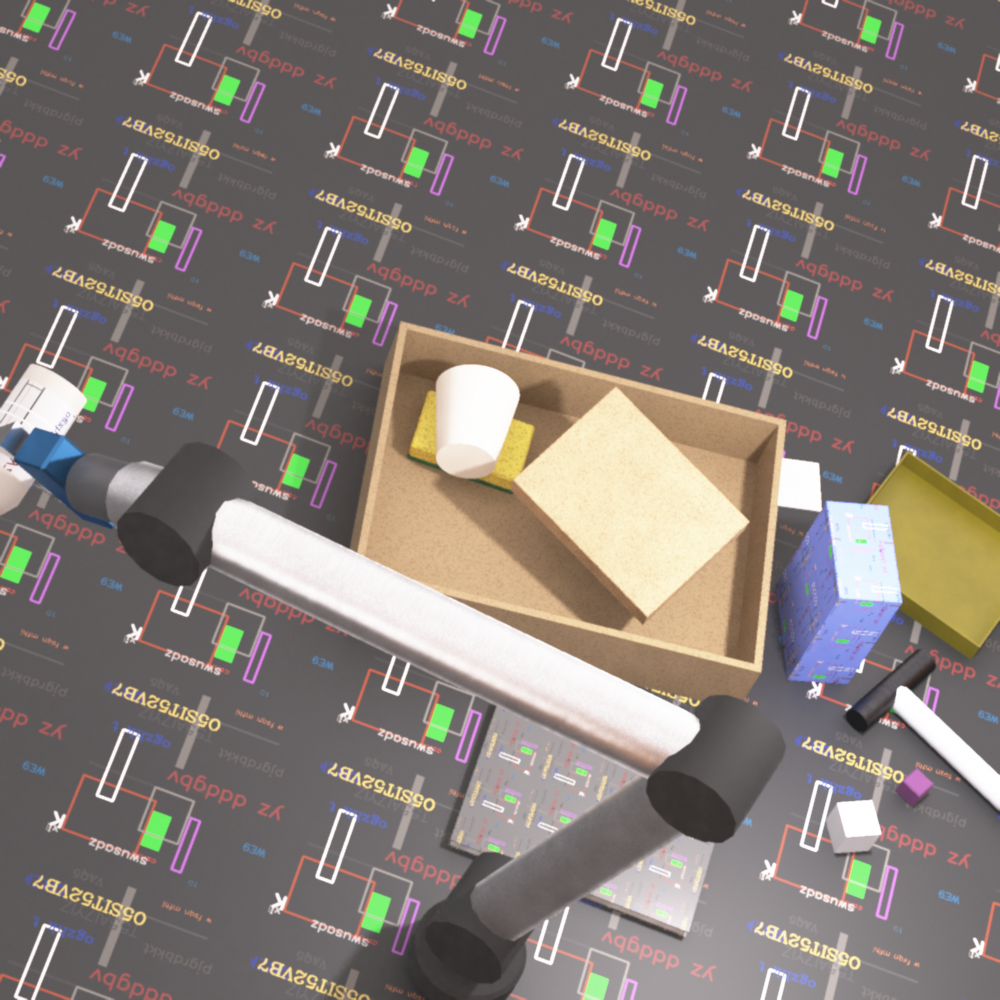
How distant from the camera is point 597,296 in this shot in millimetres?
3437

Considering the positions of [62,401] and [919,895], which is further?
[919,895]

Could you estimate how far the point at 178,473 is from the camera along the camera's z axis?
2.598 m

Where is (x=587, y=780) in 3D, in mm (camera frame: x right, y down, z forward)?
(82, 263, 3105)

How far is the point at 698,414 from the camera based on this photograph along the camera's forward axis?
3.312m

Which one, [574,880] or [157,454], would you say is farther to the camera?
[157,454]

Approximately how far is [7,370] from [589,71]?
77.6cm

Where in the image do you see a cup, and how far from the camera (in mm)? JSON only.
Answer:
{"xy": [472, 419], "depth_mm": 3217}

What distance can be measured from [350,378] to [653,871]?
59.8 centimetres

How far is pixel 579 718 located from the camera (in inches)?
100.63

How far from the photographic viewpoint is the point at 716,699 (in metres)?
2.577

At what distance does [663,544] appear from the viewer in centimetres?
316.1

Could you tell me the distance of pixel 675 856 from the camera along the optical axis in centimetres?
308.4

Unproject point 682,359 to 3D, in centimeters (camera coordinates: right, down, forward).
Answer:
(18.9, -14.5, 342.0)

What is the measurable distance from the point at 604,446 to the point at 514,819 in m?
0.378

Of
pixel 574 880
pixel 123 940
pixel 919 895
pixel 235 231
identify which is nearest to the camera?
pixel 574 880

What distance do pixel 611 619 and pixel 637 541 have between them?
10.1 cm

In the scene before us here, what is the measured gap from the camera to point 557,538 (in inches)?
128.23
